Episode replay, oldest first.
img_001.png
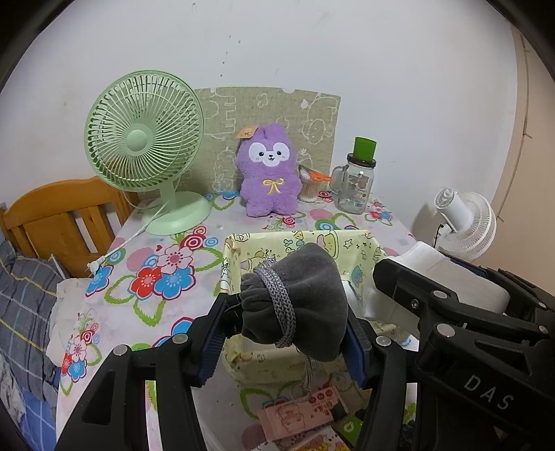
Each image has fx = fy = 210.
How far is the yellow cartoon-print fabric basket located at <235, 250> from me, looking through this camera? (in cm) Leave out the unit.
25.3

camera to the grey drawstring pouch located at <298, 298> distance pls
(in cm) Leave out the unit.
8.9

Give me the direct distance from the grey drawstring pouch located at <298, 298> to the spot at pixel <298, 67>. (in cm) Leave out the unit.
54.3

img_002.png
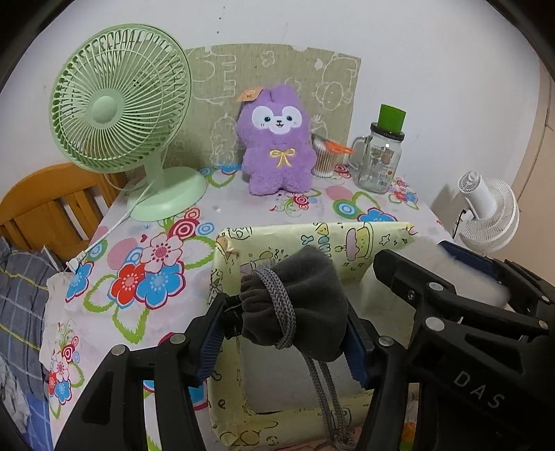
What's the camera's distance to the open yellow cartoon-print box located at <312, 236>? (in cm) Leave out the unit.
18.6

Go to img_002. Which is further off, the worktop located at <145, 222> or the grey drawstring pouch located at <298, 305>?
worktop

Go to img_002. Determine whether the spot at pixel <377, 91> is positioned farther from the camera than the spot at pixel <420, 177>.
no

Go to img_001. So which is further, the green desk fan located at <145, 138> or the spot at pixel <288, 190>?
spot at pixel <288, 190>

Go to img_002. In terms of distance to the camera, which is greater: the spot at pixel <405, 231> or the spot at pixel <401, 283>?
spot at pixel <405, 231>

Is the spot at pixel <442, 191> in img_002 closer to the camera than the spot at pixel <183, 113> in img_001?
no

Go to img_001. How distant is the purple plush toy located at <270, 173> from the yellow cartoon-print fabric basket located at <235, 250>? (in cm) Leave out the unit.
24.5

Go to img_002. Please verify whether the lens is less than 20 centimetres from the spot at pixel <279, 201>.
no

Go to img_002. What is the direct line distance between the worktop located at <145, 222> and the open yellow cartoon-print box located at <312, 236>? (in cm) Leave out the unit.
30.0

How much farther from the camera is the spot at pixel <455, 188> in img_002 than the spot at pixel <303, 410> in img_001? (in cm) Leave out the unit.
44.2

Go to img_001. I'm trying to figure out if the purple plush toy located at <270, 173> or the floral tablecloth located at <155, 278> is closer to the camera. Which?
floral tablecloth

